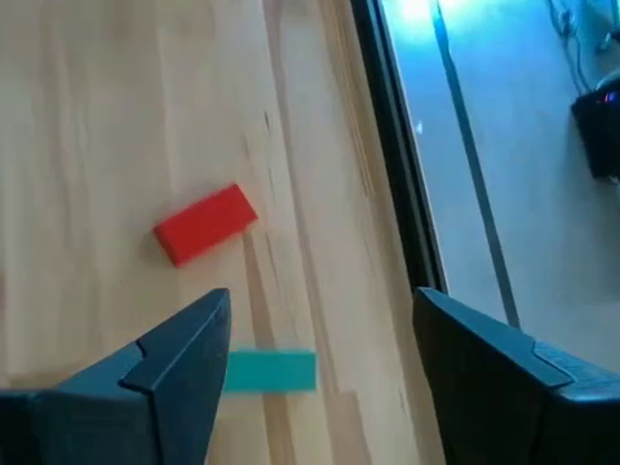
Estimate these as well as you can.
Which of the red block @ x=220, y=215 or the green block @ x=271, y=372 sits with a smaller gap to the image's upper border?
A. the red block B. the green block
A.
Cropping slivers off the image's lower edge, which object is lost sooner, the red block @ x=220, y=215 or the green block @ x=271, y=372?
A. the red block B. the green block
B.
